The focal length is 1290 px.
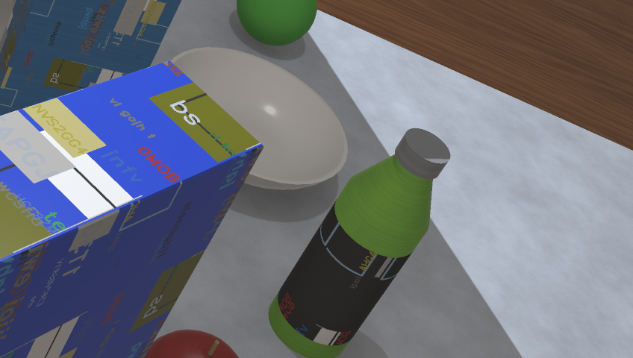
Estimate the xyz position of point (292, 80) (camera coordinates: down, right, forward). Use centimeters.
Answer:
(-7.6, -1.9, 100.0)

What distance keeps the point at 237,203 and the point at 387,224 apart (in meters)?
0.179

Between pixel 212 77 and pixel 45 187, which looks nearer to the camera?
pixel 45 187

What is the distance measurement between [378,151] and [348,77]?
0.095 meters

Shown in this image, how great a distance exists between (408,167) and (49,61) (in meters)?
0.235

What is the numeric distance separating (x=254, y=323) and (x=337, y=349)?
0.182 feet

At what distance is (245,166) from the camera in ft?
1.843

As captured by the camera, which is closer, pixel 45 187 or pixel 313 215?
pixel 45 187

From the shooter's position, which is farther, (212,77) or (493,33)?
(493,33)

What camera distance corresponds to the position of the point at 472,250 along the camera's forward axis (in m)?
0.997

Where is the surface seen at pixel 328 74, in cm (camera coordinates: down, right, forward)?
(-8.9, 1.0, 109.5)

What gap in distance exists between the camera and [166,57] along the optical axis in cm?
100.4

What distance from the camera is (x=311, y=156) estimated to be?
3.182 feet

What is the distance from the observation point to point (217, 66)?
983 mm

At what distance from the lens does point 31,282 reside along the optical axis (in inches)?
18.59

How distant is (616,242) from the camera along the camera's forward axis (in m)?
1.103

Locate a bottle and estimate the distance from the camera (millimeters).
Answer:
(359, 248), 771 millimeters

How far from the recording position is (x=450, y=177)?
41.74 inches
